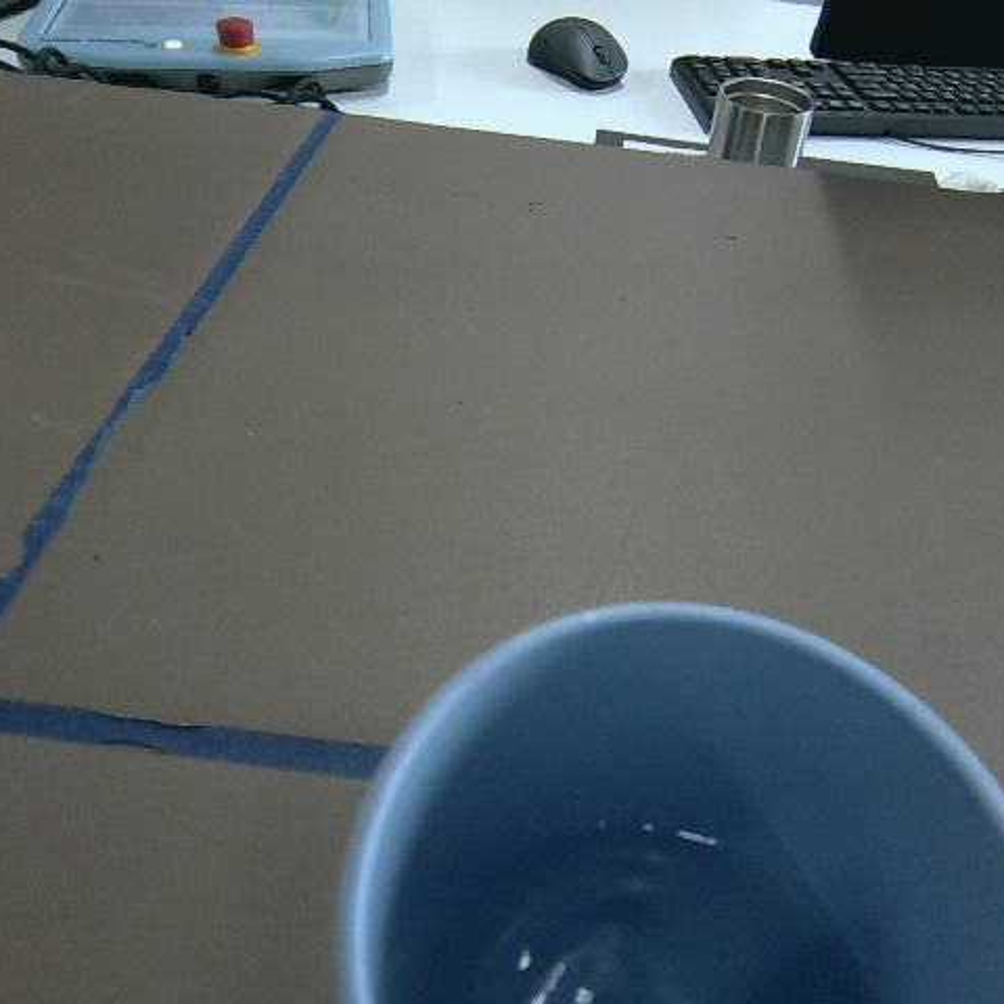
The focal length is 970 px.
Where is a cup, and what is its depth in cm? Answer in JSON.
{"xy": [760, 116], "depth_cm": 55.2}
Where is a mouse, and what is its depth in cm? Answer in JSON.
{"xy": [574, 51], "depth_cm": 86.4}
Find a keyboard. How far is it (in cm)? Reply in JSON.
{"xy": [862, 99], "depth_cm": 85.0}
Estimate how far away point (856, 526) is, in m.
0.336
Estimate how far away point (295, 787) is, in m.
0.247
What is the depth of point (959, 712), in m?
0.283
